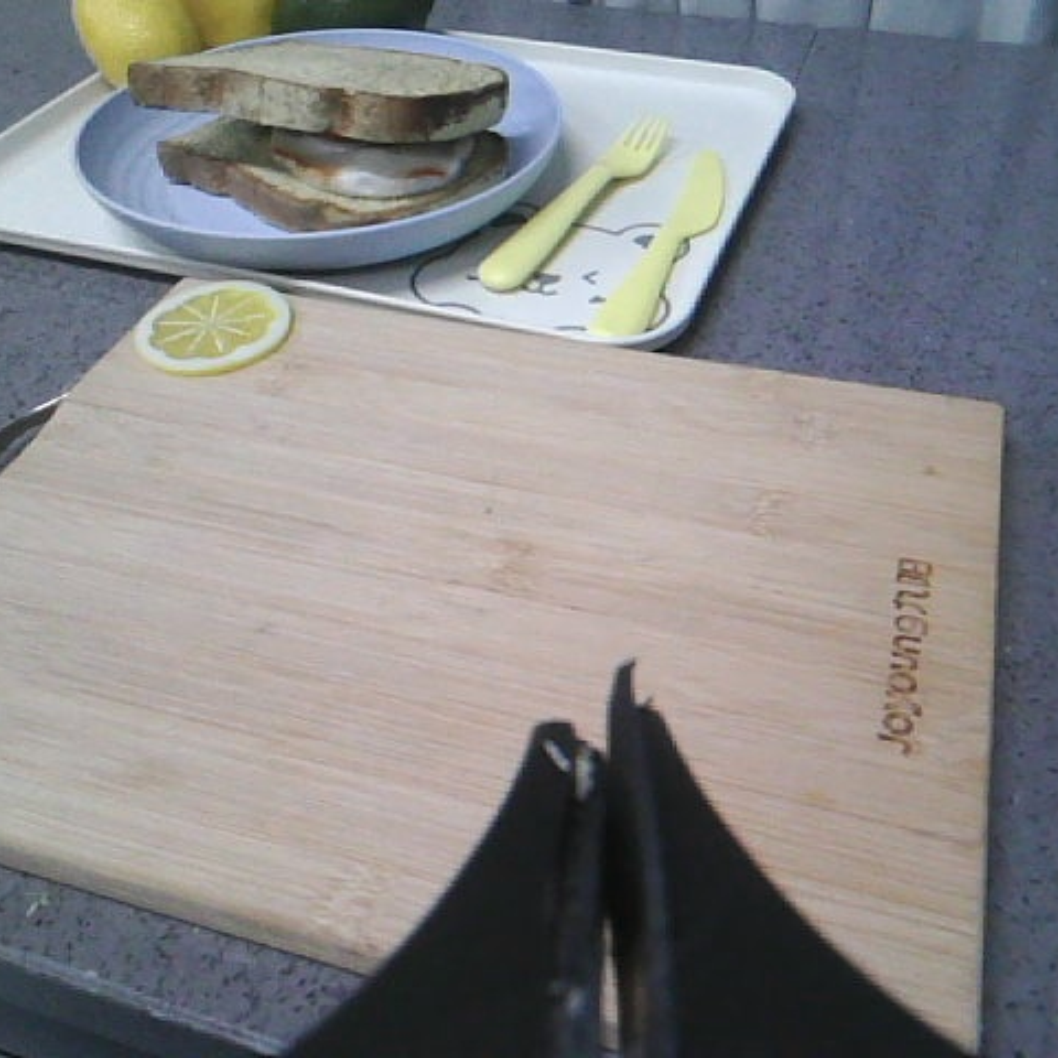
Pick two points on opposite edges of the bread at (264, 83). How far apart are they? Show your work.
Physical span ≈ 16.3 cm
Opposite edges: (128, 70), (503, 108)
Apparent span = √((503 - 128)² + (108 - 70)²) = 377 px
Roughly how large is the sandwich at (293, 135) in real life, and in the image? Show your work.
Physical span ≈ 15.2 cm
Opposite edges: (179, 135), (499, 135)
Apparent span = 499 - 179 = 320 px
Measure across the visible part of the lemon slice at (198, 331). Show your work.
Physical span ≈ 5.8 cm
Opposite edges: (138, 343), (291, 313)
Apparent span = √((291 - 138)² + (343 - 313)²) = 156 px
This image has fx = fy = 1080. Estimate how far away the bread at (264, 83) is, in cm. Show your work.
Distance = focal length · physical span / apparent span = 1080 · 16.3 / 377 = 46.7 cm
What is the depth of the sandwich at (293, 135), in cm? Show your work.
Distance = focal length · physical span / apparent span = 1080 · 15.2 / 320 = 51.3 cm
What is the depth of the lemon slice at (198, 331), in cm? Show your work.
Distance = focal length · physical span / apparent span = 1080 · 5.8 / 156 = 40.2 cm
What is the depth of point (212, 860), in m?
0.269
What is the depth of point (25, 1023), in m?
0.271
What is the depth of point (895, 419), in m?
0.380
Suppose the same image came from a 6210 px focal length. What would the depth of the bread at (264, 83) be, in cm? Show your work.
Distance = focal length · physical span / apparent span = 6210 · 16.3 / 377 = 268.5 cm
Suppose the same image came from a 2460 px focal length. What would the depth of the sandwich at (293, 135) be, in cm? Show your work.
Distance = focal length · physical span / apparent span = 2460 · 15.2 / 320 = 116.8 cm
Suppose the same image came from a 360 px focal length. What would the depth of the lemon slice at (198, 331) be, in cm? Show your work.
Distance = focal length · physical span / apparent span = 360 · 5.8 / 156 = 13.4 cm
